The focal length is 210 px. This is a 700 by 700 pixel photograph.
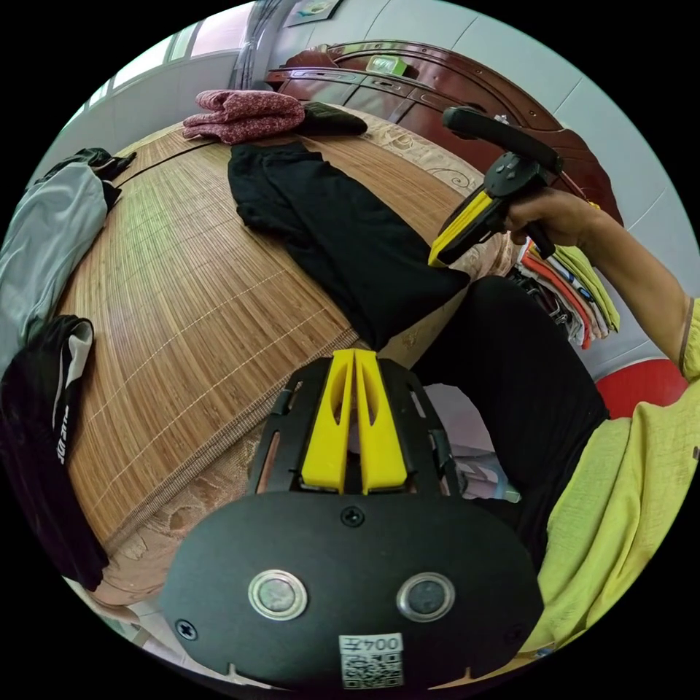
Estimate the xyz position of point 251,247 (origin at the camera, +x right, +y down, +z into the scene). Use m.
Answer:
(-0.127, -0.138, 0.224)

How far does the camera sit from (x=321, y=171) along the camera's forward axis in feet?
0.997

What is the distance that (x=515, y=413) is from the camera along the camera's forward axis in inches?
10.84

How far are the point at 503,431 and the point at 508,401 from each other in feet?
0.192

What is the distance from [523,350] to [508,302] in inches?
3.64

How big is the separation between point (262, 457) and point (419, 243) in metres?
0.331

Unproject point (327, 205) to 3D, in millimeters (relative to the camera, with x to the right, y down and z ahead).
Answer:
(-36, -230, 264)

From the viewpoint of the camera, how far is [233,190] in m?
0.240

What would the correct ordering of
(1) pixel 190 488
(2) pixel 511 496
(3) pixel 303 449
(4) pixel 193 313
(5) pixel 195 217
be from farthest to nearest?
(2) pixel 511 496 → (5) pixel 195 217 → (4) pixel 193 313 → (1) pixel 190 488 → (3) pixel 303 449

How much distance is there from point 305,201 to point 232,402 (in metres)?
0.287

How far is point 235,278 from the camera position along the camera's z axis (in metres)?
0.203

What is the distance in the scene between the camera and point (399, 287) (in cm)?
22.7

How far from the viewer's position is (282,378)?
0.177 meters

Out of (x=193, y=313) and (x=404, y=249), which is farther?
(x=404, y=249)

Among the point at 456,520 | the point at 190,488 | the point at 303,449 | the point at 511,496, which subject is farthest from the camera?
the point at 511,496

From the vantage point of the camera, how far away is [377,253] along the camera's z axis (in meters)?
0.245

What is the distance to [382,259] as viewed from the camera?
242 millimetres

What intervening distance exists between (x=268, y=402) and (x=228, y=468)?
0.230 ft

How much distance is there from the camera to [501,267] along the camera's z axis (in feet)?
1.602

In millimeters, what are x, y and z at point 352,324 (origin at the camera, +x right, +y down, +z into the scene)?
(1, -34, 214)

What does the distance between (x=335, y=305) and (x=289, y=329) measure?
0.057 m

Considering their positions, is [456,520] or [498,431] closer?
[456,520]

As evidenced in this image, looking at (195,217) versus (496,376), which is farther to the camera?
(496,376)
